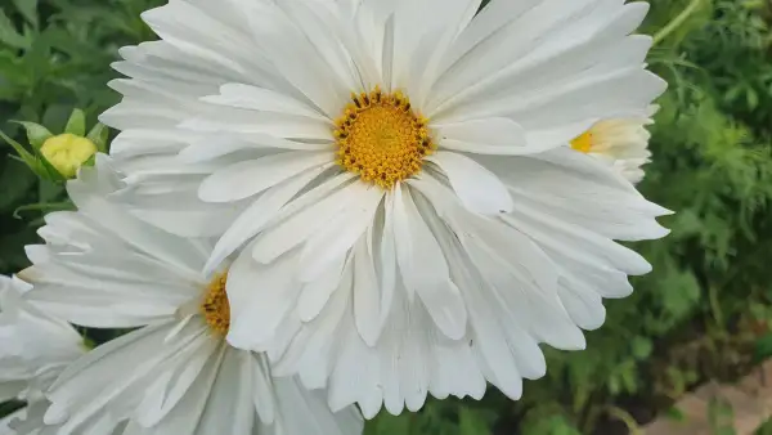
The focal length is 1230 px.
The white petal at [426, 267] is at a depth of 7.3 inches.
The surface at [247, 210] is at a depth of 7.2 inches.
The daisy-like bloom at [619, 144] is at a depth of 9.9 inches.
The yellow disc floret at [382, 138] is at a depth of 7.8 inches.
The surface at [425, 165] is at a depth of 7.9 inches.
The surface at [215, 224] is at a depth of 7.4 inches.
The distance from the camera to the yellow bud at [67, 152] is 8.4 inches.
